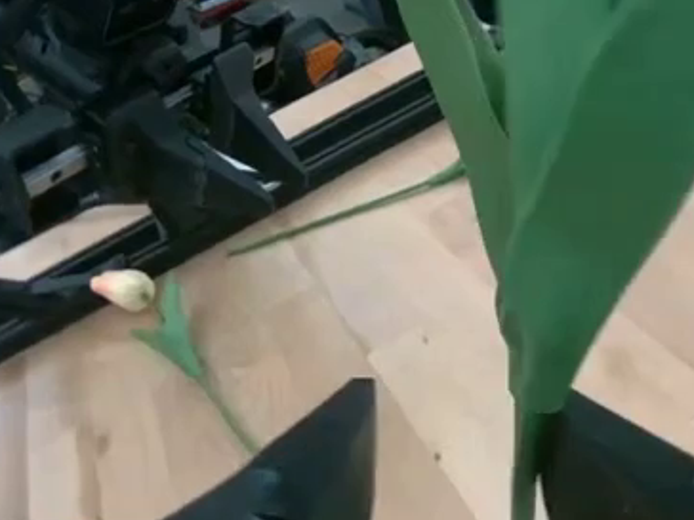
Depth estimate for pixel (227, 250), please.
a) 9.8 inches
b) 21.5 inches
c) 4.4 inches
b
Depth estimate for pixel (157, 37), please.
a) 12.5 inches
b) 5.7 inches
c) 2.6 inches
a
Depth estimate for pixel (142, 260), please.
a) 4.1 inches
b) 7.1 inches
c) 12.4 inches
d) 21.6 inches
d
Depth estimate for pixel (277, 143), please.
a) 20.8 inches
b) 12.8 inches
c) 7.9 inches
b
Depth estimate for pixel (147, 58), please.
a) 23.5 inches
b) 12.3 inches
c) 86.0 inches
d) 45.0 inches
b
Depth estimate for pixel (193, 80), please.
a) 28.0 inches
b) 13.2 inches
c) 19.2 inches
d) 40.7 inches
b
